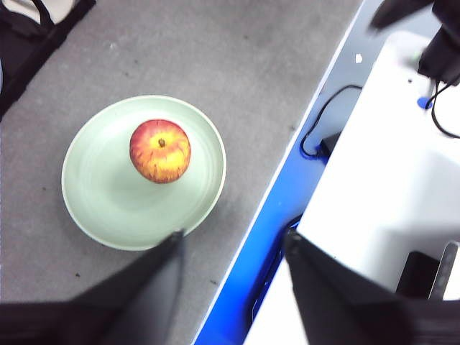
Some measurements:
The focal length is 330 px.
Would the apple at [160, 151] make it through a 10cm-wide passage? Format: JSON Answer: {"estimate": true}
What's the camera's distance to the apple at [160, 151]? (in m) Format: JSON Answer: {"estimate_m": 0.358}
